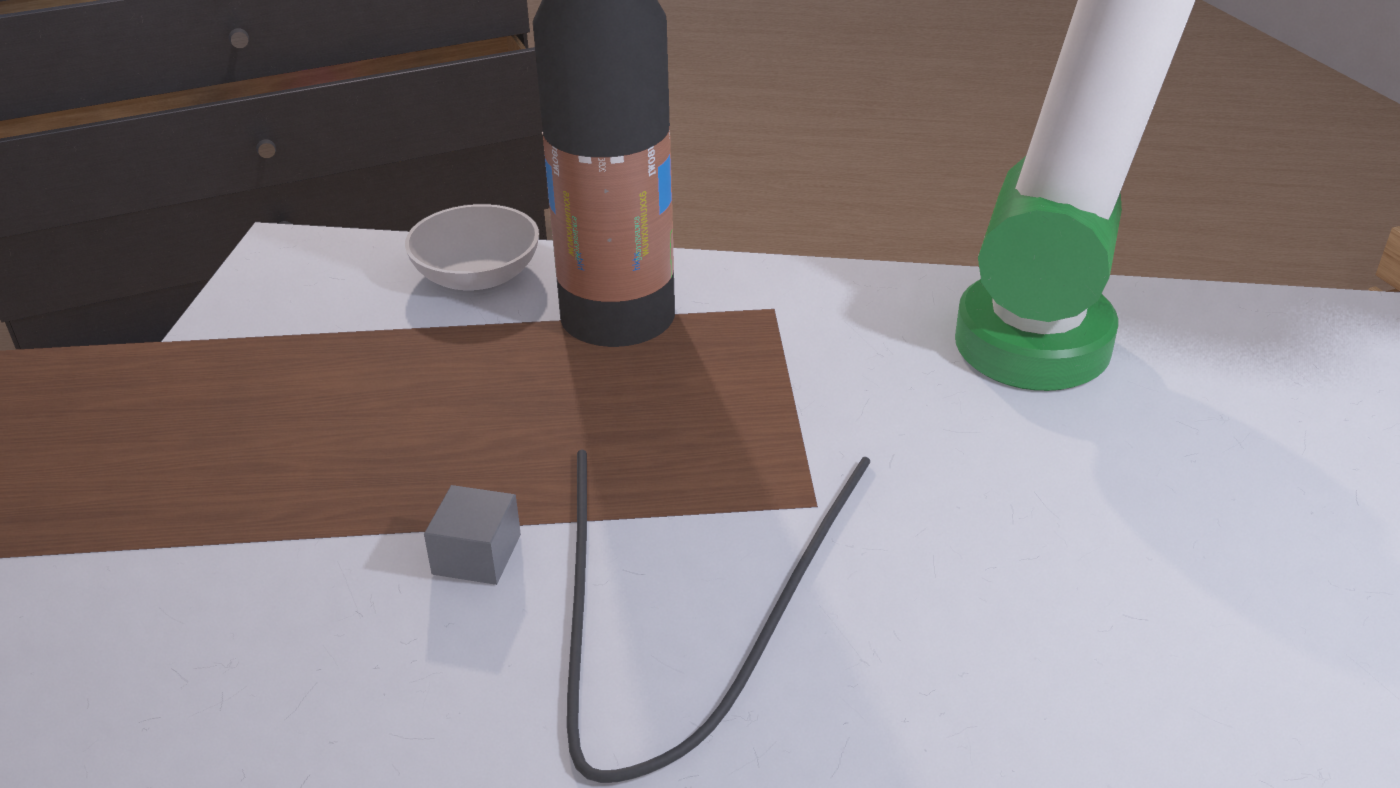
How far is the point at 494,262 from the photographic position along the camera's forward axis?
1.07m

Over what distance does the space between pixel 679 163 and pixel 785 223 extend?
14.09 inches

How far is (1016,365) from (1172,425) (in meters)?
0.11

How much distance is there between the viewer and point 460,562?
0.78 meters

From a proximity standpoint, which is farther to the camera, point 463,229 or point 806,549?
point 463,229

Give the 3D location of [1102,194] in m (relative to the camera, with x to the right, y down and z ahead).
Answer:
(0.260, -0.129, 0.857)

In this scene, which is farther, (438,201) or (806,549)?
(438,201)

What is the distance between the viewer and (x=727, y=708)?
2.321ft

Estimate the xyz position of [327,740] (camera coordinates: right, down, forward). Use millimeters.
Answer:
(-197, 183, 701)

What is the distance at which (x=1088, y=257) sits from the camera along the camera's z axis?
0.86m

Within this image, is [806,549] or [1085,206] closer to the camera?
[806,549]

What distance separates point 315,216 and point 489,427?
132.5 cm

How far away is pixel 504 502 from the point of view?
794mm

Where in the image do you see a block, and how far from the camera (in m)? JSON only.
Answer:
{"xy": [473, 534], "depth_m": 0.772}

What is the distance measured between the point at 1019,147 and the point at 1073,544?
2429mm

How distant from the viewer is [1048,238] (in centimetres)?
86.5

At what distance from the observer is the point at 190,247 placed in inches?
81.00

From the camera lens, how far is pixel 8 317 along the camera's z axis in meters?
2.01
